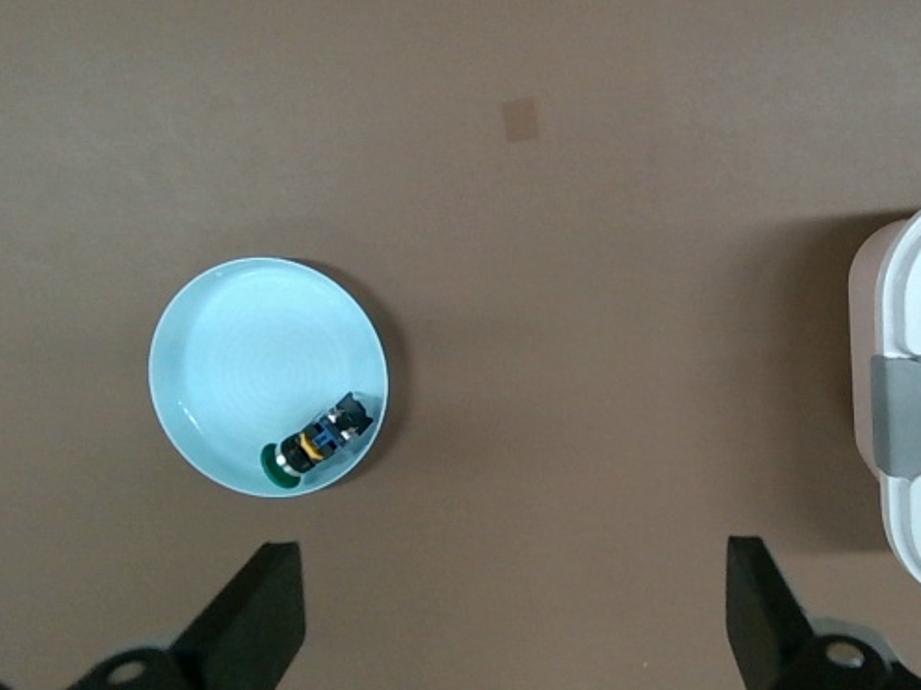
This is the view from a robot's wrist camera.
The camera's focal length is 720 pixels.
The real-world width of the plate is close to 0.186 m.
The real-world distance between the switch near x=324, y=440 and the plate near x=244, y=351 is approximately 0.102 m.
